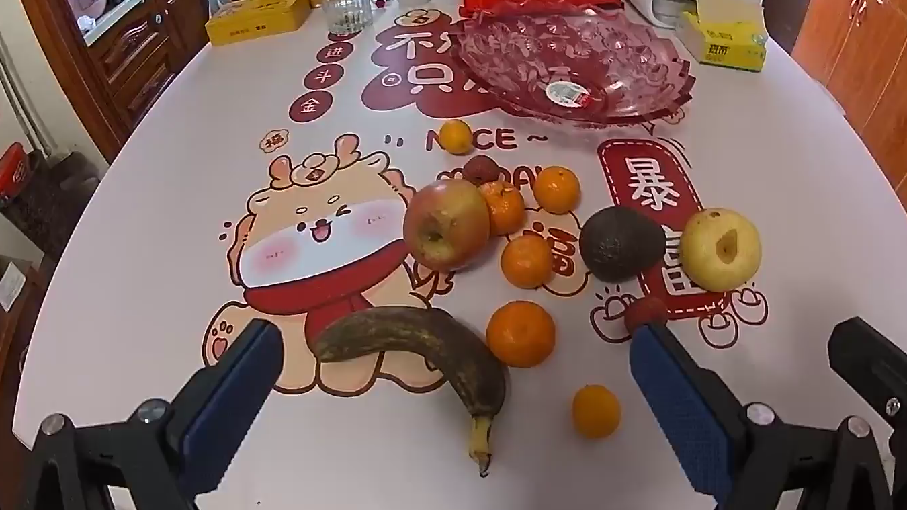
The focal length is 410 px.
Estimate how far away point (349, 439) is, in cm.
23.9
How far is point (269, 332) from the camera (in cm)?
10.0
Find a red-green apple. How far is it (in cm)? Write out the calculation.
Position in the image: (448, 226)
Opposite edges: (405, 243), (487, 206)
Apparent size = √((487 - 405)² + (243 - 206)²) = 90 px
Real size ≈ 6.4 cm
Distance from the camera = focal length · real size / apparent size = 410 · 6.4 / 90 = 29.2 cm
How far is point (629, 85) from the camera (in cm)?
45.6
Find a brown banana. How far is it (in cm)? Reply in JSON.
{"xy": [433, 334], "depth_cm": 25.7}
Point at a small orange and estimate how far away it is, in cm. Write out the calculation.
Position in the image: (519, 328)
Opposite edges: (486, 333), (555, 333)
Apparent size = 555 - 486 = 69 px
Real size ≈ 4.5 cm
Distance from the camera = focal length · real size / apparent size = 410 · 4.5 / 69 = 26.7 cm
